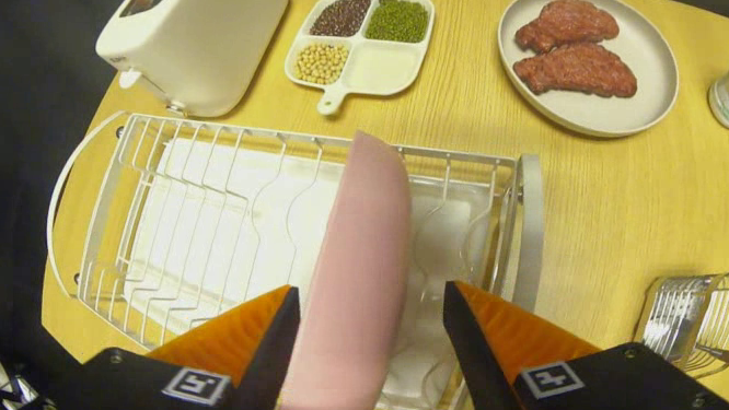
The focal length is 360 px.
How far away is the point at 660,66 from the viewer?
24.8cm

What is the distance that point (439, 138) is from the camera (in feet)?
1.022

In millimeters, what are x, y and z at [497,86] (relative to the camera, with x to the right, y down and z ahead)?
(128, -126, 308)

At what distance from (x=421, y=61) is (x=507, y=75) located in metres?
0.086

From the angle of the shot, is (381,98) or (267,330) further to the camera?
(381,98)

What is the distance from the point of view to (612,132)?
0.250m

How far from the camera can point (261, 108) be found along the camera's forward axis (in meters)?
0.370

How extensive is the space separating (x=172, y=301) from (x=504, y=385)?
14.06 inches

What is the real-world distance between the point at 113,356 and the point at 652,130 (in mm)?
409

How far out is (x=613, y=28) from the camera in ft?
0.884

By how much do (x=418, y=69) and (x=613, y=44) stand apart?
22.3cm

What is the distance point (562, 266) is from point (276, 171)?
27.2cm

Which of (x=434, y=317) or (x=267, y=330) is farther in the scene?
(x=434, y=317)

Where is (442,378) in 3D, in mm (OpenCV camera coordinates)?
(60, 165, 255)

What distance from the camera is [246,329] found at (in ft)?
0.365

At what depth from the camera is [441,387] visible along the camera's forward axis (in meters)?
0.254

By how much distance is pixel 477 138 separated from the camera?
0.994ft

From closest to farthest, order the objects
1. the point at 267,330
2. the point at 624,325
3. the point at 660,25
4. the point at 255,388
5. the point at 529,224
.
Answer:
the point at 255,388
the point at 267,330
the point at 529,224
the point at 624,325
the point at 660,25

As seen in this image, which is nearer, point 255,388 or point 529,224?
point 255,388

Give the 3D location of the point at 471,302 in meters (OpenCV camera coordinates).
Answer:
(0.040, 0.044, 0.128)

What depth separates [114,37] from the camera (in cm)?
25.0

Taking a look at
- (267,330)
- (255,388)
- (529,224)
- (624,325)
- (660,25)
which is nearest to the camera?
(255,388)

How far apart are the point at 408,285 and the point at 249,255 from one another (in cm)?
14.9
